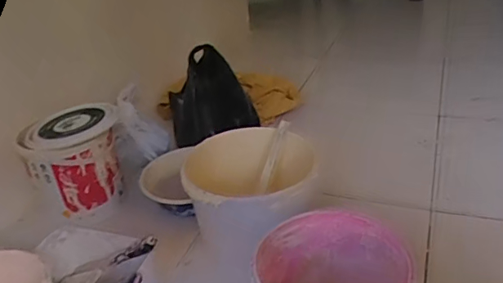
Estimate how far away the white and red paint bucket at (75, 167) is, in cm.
92.8
